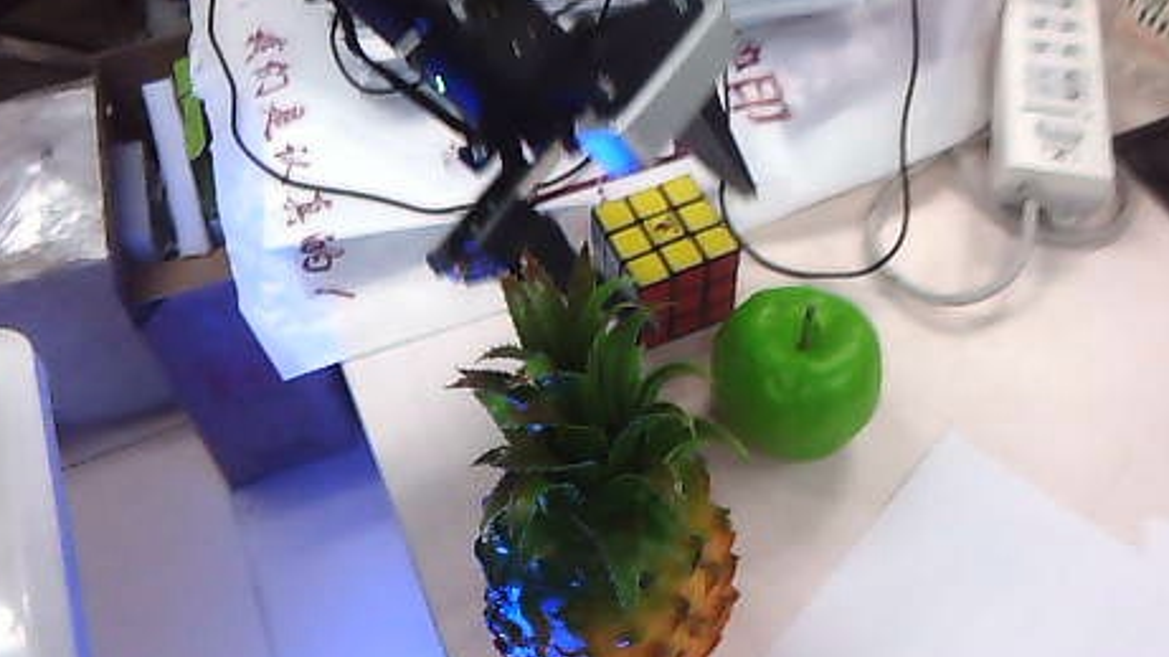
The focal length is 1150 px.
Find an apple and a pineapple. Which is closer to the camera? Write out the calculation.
Apple: at (797, 351), depth ~ 52.1 cm
Pineapple: at (604, 541), depth ~ 36.6 cm
Comparison: 36.6 < 52.1
Closer to the camera: pineapple
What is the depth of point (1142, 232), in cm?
64.2
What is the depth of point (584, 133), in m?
0.414
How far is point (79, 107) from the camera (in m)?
1.322
